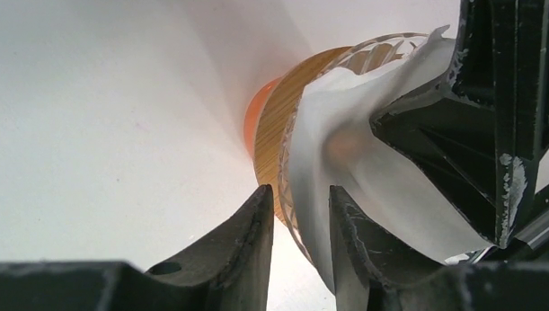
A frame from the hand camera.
**Question:** how far away is the surface at (x=340, y=13) from the surface at (x=437, y=135)
(in centimetres)
**Answer:** 20.7

**Question:** am i right that the surface at (x=471, y=109) is further from camera than the surface at (x=200, y=155)
Reply YES or NO.
**Answer:** NO.

**Question:** How far is it from the surface at (x=200, y=155) over to the surface at (x=281, y=293)? (in centimetres)
**Answer:** 14.1

**Question:** Please tell me the depth of the surface at (x=437, y=135) as seen from the camera. (in centimetres)
**Answer:** 13.7

